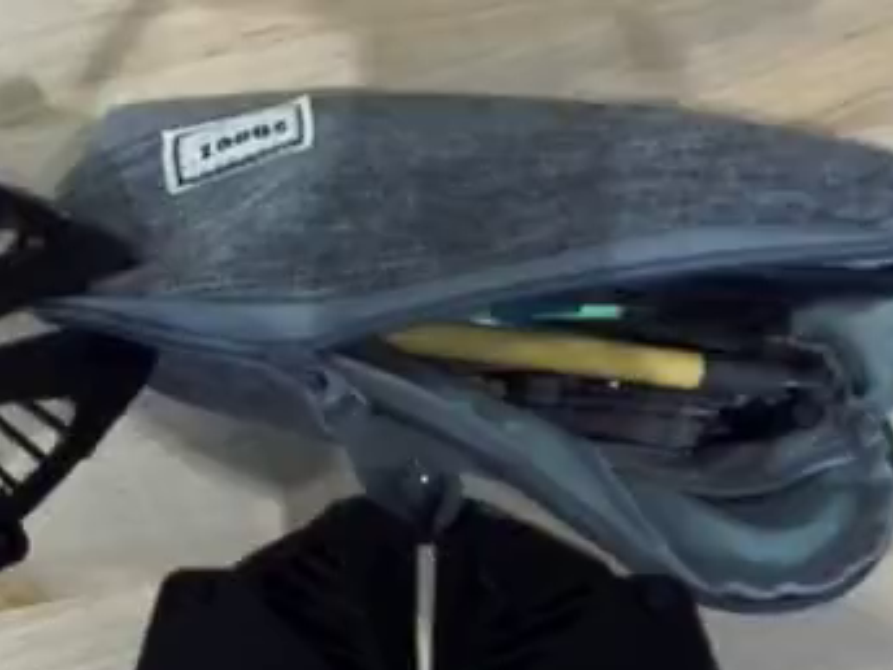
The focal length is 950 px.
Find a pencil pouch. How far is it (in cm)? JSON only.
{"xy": [341, 219], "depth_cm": 20.4}
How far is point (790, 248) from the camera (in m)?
0.21
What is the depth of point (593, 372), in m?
0.25
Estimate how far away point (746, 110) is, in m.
0.27
